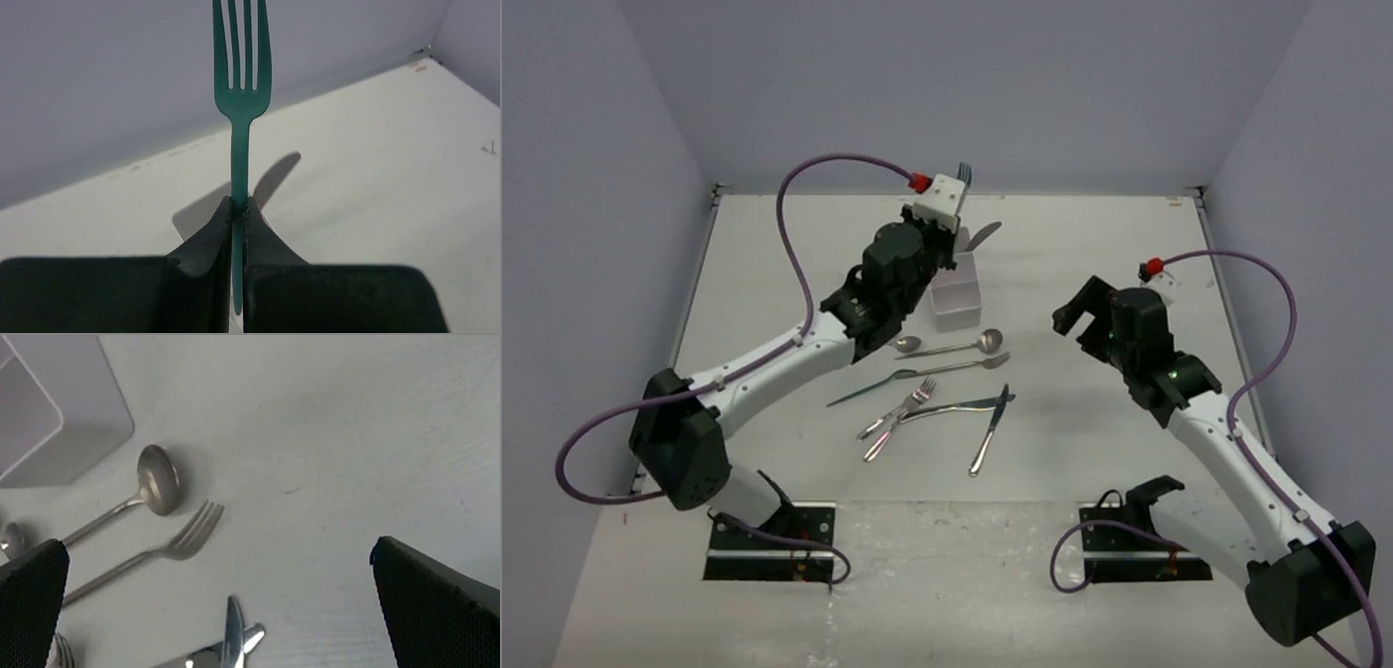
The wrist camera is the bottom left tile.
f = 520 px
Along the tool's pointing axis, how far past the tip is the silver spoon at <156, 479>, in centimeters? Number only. 13.6
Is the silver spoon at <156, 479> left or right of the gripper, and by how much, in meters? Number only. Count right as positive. -0.045
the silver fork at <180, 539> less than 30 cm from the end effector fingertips Yes.
